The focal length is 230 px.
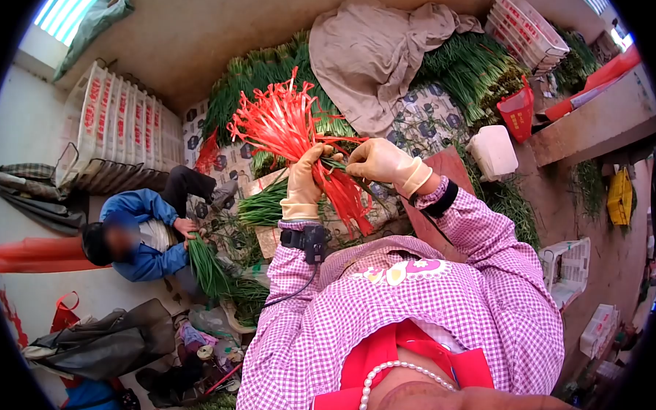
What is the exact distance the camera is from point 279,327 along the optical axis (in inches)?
11.02

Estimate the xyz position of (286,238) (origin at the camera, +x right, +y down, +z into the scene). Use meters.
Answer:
(-0.077, 0.062, 0.412)

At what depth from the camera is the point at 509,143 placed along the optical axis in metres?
1.013

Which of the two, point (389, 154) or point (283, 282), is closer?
point (389, 154)

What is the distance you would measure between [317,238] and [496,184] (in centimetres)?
145.9

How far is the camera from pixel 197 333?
49.46 inches

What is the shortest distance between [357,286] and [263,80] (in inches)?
57.14

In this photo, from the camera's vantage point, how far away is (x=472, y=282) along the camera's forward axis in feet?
0.790

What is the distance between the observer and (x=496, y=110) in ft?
3.861

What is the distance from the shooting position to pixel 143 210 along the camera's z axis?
3.163 feet

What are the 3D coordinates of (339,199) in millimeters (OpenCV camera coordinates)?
(22, -11, 428)

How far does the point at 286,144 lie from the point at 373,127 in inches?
39.30

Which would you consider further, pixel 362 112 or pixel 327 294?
pixel 362 112

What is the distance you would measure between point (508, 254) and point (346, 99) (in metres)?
1.285

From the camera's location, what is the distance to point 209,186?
4.037 feet

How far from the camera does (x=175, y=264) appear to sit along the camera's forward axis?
1035mm

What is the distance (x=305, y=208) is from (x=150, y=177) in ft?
4.408

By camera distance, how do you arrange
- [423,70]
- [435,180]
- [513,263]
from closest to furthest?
[513,263] → [435,180] → [423,70]

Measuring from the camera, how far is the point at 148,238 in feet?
3.116

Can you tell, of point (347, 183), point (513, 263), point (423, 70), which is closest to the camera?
point (513, 263)

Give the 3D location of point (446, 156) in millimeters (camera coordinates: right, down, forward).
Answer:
(586, -238, 989)

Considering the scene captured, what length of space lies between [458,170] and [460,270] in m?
0.891

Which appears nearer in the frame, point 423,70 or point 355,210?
point 355,210
